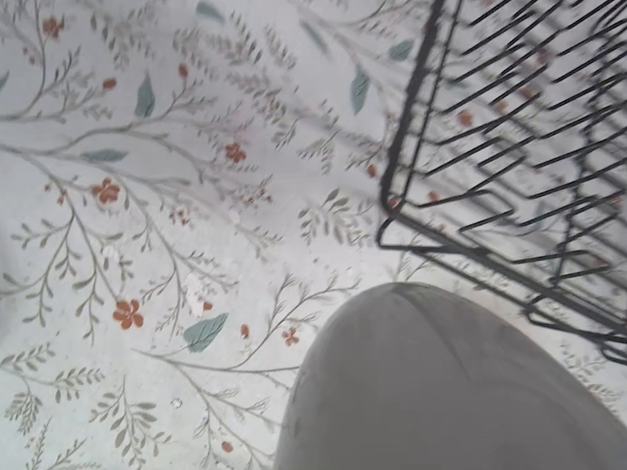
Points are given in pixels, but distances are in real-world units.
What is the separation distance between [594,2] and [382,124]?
25.4 centimetres

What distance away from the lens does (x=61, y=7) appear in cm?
27.8

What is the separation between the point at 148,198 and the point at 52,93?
0.08 metres

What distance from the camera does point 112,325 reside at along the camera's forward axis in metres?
0.26

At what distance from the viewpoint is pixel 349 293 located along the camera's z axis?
0.31 meters

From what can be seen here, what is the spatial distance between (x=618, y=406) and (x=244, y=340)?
0.32 meters

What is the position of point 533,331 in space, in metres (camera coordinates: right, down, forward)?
(0.174, 0.074, 0.354)

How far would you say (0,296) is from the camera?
241 millimetres

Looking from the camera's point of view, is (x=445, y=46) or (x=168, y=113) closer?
(x=168, y=113)

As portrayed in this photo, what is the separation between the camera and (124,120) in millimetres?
279

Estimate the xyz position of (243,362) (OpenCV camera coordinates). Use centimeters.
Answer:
(-4.7, 7.9, 27.8)

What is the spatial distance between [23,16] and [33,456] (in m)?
0.25

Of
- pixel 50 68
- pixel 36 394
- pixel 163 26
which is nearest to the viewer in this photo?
pixel 36 394

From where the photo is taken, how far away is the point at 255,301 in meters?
0.29

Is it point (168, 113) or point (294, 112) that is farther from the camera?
point (294, 112)

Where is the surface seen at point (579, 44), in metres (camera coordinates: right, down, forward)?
(0.232, -0.155, 0.411)

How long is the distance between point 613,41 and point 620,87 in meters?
0.04

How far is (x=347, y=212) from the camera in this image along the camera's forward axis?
31.9 centimetres

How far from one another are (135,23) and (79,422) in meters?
0.24

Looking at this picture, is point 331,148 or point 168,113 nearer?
point 168,113

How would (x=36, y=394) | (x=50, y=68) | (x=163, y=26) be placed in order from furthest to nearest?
(x=163, y=26), (x=50, y=68), (x=36, y=394)

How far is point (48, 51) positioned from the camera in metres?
0.27

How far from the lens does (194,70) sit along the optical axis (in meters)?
0.30
